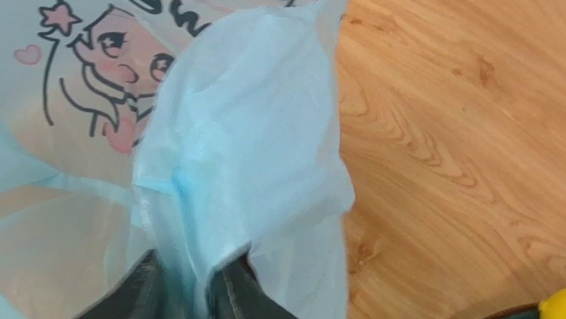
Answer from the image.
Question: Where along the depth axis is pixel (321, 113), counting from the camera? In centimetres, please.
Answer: The depth is 15.0 centimetres.

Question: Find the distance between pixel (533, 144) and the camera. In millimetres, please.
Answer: About 427 millimetres from the camera.

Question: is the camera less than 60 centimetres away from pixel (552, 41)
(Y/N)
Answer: Y

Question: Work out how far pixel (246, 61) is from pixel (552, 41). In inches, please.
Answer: Looks like 15.4 inches.

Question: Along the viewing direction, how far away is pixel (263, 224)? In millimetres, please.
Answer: Looks like 133 millimetres.

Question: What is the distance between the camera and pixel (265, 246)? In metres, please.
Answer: Roughly 0.136 metres from the viewpoint.

